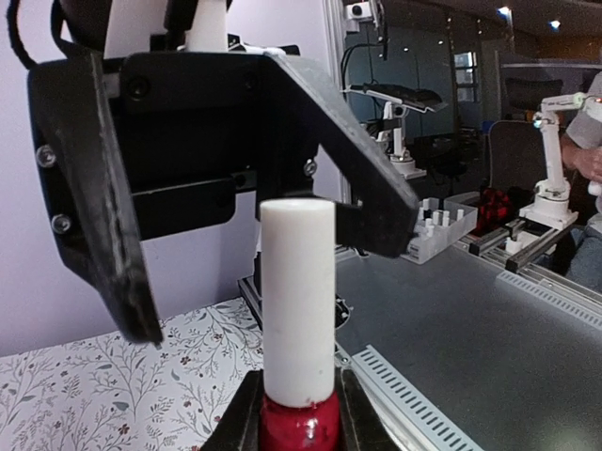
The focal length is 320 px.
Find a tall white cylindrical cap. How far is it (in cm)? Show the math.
Position in the image: (297, 296)
Opposite edges: (262, 303), (334, 303)
Span in pixels = 334 - 262 = 72 px
Actual span ≈ 1.4 cm
Depth = focal length × actual span / span in pixels = 320 × 1.4 / 72 = 6.2 cm
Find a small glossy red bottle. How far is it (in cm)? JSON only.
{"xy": [299, 427], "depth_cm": 6.0}
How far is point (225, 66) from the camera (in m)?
0.100
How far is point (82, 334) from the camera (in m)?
0.581
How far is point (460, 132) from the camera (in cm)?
411.9
